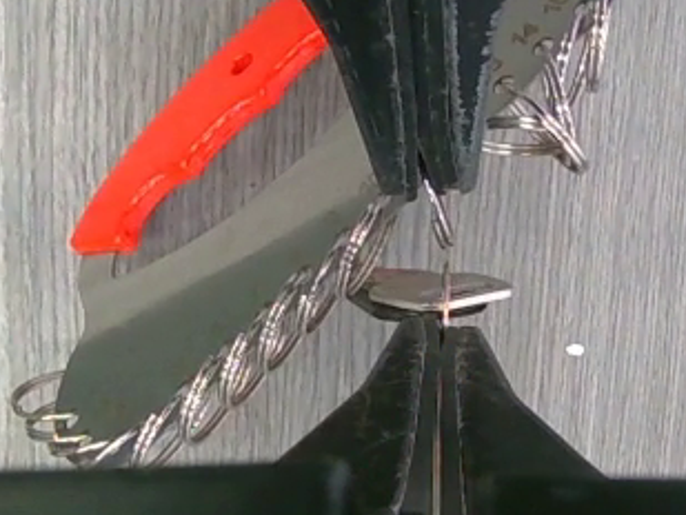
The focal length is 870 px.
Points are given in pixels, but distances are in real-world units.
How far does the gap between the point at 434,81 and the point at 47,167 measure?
0.136 meters

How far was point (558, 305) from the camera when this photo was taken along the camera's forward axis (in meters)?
0.257

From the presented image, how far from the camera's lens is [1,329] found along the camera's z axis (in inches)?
8.86

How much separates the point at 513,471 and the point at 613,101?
191 millimetres

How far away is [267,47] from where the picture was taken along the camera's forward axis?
0.208 meters

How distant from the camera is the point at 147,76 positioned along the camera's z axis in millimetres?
220

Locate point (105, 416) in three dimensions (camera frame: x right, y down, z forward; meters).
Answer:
(-0.044, 0.030, 0.170)

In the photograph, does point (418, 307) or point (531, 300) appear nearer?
point (418, 307)

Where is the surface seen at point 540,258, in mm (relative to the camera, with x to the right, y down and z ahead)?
(59, 0, 253)

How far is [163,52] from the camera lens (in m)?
0.220

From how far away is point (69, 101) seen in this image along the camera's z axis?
218 millimetres

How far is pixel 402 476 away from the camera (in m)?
0.081

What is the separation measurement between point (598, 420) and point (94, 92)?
0.571ft

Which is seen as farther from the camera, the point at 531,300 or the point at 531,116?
the point at 531,300

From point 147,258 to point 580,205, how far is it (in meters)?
0.123

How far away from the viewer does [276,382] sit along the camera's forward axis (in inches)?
9.55

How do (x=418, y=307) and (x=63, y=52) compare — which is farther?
(x=63, y=52)

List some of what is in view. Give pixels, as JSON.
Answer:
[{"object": "keyring", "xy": [254, 351]}]
